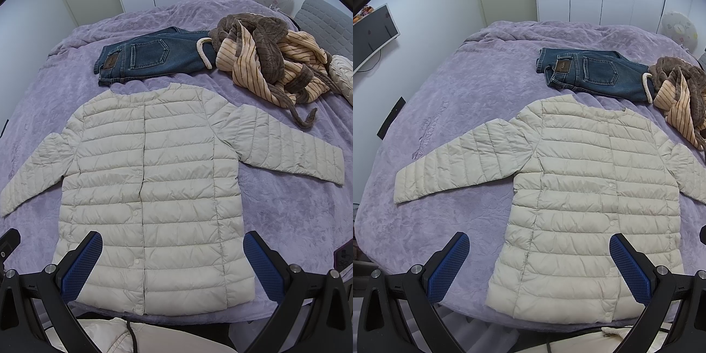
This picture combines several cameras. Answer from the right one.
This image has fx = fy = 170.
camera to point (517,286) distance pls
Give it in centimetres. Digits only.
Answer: 25.3
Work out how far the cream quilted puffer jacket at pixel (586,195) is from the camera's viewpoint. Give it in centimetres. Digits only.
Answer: 32.9
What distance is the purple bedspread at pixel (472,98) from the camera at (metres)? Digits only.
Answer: 0.526
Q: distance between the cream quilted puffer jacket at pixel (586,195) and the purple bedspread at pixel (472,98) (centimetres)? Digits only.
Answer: 49.5
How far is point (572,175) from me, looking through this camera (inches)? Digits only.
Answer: 14.2
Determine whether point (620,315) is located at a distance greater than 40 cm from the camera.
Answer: nope
